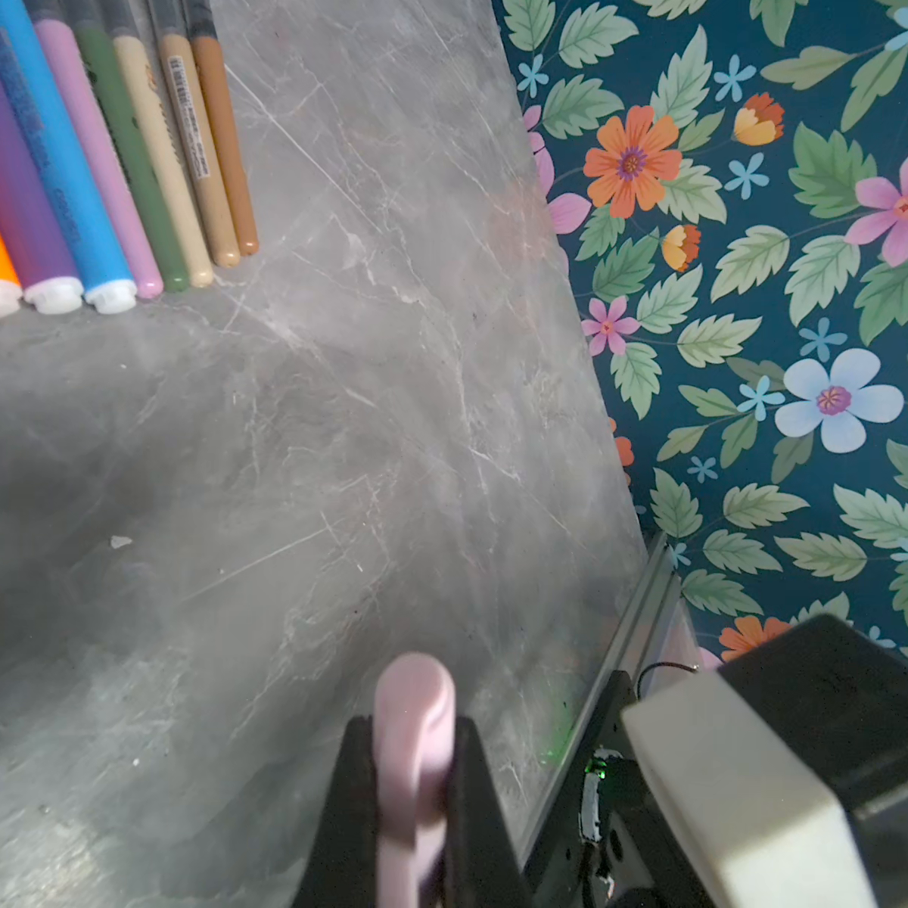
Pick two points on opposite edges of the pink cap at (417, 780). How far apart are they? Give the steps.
Actual size ≈ 1.1 cm
Opposite edges: (377, 780), (446, 780)
Size in pixels = 446 - 377 = 69 px
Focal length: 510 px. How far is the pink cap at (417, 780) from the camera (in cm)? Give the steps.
Distance = focal length * actual size / size in pixels = 510 * 1.1 / 69 = 8.1 cm
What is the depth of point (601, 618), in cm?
42.0
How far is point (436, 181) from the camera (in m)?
0.338
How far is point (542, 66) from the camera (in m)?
0.513
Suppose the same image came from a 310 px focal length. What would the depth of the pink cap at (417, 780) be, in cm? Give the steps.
Distance = focal length * actual size / size in pixels = 310 * 1.1 / 69 = 4.9 cm
